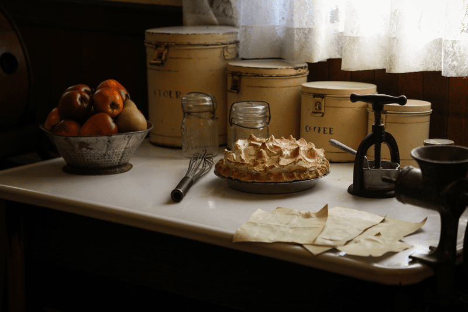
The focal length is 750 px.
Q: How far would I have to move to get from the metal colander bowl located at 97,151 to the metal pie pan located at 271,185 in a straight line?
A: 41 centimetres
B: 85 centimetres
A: A: 41 centimetres
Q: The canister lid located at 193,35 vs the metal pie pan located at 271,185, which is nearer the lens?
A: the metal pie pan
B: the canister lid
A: A: the metal pie pan
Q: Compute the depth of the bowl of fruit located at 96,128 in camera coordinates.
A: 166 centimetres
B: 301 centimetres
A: A: 166 centimetres
